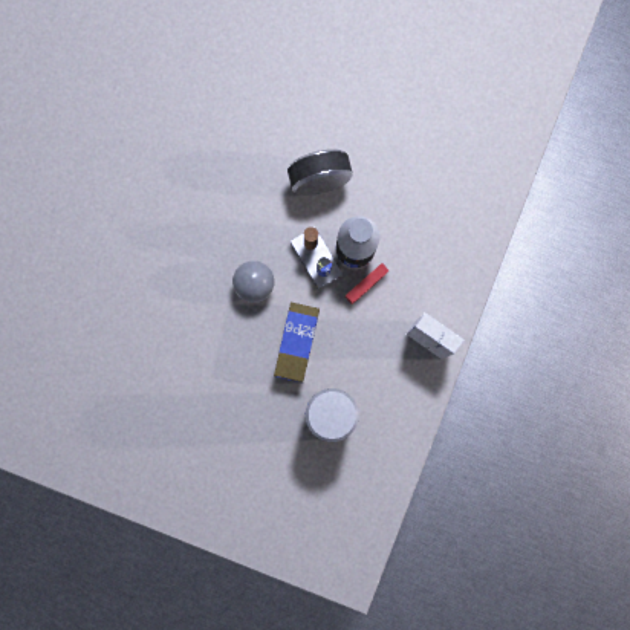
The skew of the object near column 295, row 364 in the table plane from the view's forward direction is 8 deg.
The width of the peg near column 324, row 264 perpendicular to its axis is 2 centimetres.
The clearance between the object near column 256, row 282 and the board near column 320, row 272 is 5 centimetres.
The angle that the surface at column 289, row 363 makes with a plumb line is 90 deg.
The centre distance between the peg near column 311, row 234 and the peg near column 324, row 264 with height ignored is 4 centimetres.
